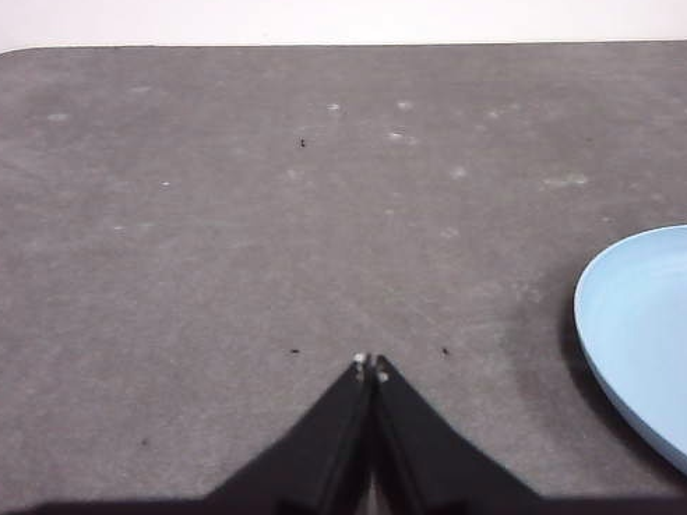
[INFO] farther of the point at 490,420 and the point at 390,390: the point at 490,420
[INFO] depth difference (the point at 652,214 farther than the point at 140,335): 3.8in
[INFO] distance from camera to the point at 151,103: 22.8in
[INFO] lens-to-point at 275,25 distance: 28.3in
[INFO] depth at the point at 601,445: 10.1in
